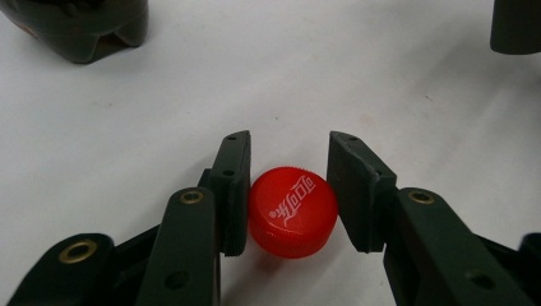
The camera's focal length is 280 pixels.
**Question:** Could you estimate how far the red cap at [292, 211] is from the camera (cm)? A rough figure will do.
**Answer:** Estimated at 8 cm.

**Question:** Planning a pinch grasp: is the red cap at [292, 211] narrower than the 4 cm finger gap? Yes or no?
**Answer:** yes

